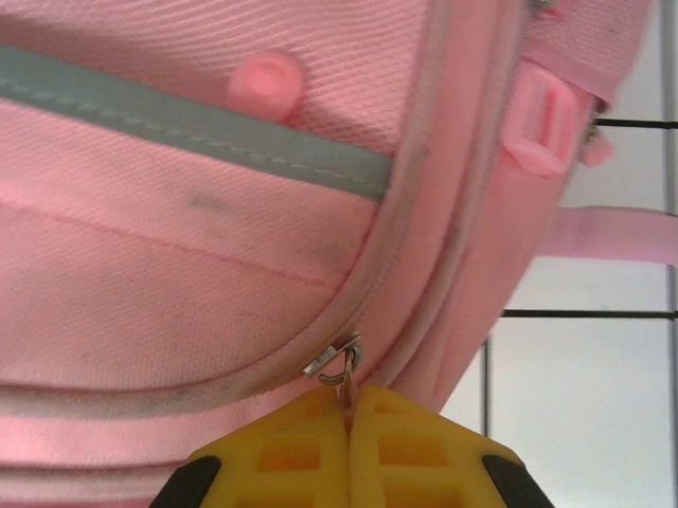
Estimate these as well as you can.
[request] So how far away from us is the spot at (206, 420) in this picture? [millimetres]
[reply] It's about 91 millimetres away.
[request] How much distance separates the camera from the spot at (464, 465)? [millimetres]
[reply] That's 60 millimetres.
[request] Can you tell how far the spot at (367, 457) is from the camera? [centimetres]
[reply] Its depth is about 6.2 centimetres.
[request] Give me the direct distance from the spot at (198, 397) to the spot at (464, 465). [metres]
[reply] Best guess: 0.053 metres.
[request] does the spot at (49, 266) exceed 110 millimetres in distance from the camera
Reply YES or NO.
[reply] NO
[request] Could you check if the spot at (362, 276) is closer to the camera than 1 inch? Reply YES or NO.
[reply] NO
